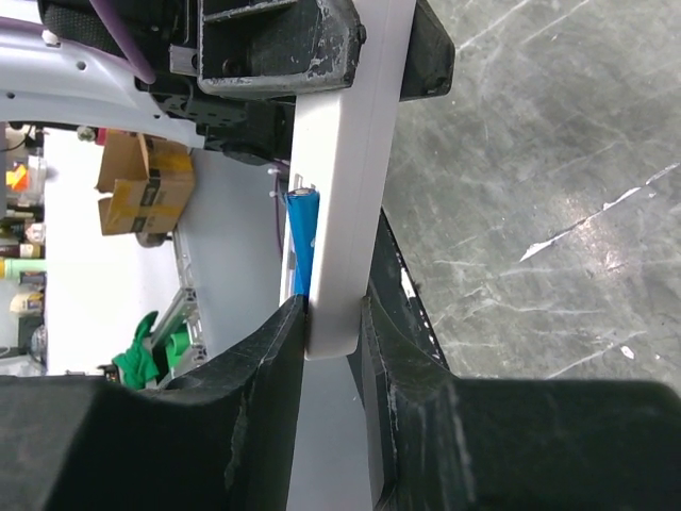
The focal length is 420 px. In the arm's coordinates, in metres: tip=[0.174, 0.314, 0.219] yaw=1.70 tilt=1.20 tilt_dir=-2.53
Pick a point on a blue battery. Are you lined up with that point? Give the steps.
Blue battery: at (303, 199)
Going straight down, the gripper lands at: (580, 299)
Gap right in the image ≈ 0.015 m (measured in the arm's xy plane; from this camera angle, the point appears left of the landing spot)
Gap up in the image ≈ 0.032 m
Image right, in the arm's axes = (cos(yaw), sin(yaw)) = (cos(1.70), sin(1.70)) = (-0.129, 0.992)
Image up, in the arm's axes = (-sin(yaw), cos(yaw)) = (-0.992, -0.129)
Move = gap right * image right + gap up * image up = 0.015 * (-0.129, 0.992) + 0.032 * (-0.992, -0.129) = (-0.034, 0.011) m
Goal = tip + move = (0.174, 0.314) + (-0.034, 0.011) = (0.140, 0.325) m
Distance to move = sqrt((-0.034)^2 + 0.011^2) = 0.036 m
Lined up (within 0.02 m)? 0.036 >= 0.02, so no
